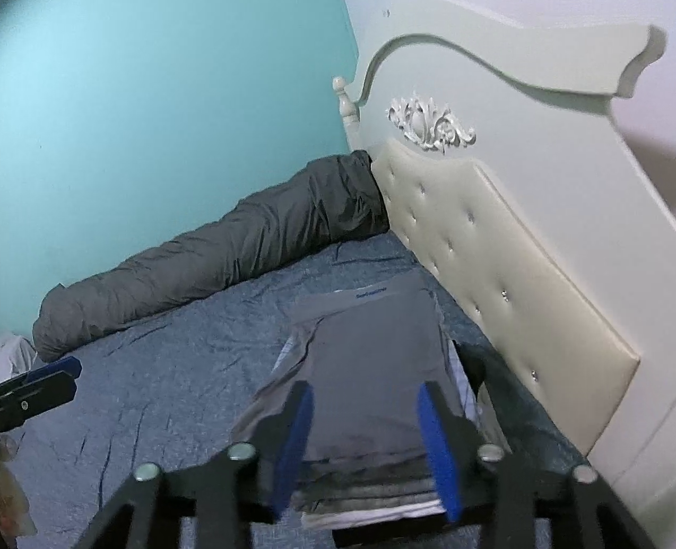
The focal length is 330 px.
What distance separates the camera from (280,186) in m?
1.218

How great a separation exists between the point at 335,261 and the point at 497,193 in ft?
2.201

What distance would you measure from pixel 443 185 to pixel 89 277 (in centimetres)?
157.9

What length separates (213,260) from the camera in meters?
1.114

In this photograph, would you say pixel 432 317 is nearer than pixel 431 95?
Yes

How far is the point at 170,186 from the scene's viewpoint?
4.025 feet

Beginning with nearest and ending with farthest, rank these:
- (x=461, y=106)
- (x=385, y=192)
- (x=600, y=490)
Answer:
1. (x=600, y=490)
2. (x=461, y=106)
3. (x=385, y=192)

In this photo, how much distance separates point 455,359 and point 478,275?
0.952ft

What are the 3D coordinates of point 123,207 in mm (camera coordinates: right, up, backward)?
(-959, 322, -1210)

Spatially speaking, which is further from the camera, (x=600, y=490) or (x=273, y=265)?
(x=273, y=265)

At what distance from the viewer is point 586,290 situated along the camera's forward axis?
0.289m

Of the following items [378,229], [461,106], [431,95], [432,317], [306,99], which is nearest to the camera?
[432,317]

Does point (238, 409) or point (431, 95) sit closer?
point (431, 95)

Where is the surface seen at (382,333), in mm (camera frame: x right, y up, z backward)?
(47, -63, -339)

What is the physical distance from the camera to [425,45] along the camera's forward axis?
1.397 feet

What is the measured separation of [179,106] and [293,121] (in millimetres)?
488

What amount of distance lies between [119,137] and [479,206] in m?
1.404

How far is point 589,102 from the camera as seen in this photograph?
19.4 cm

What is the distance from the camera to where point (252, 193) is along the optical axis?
4.289 ft

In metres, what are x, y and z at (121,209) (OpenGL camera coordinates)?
(-0.976, 0.312, -1.212)

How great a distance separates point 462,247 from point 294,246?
65.1 centimetres

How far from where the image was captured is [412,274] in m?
0.399

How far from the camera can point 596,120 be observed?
196mm
